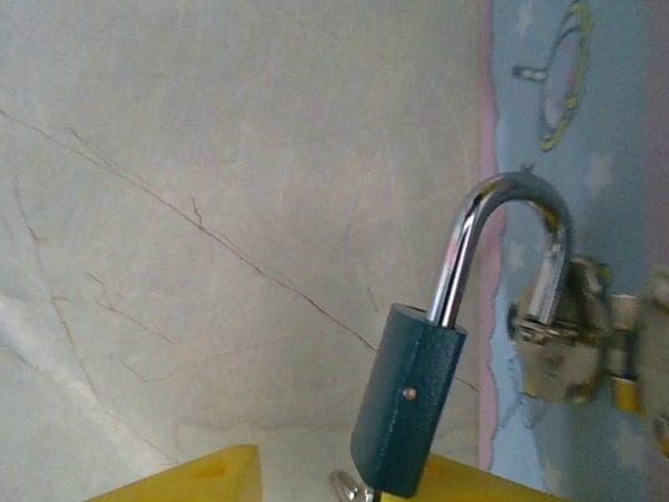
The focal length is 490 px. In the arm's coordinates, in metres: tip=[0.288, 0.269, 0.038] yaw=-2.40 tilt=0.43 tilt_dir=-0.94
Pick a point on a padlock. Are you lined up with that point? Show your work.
Padlock: pixel (414, 365)
Going straight down, the gripper lands at: (313, 427)
Gap right in the picture: about 0.011 m
Gap up in the picture: about 0.025 m
Picture right, in the arm's axes = (cos(yaw), sin(yaw)) = (cos(-2.40), sin(-2.40)) = (-0.737, -0.675)
Picture up, in the arm's axes = (-sin(yaw), cos(yaw)) = (0.675, -0.737)
Move = gap right * picture right + gap up * picture up = 0.011 * (-0.737, -0.675) + 0.025 * (0.675, -0.737) = (0.009, -0.026) m
Goal = tip + move = (0.288, 0.269) + (0.009, -0.026) = (0.297, 0.243) m
Length of the move = sqrt(0.009^2 + (-0.026)^2) = 0.028 m
Lined up (within 0.02 m)? 0.028 >= 0.02, so no
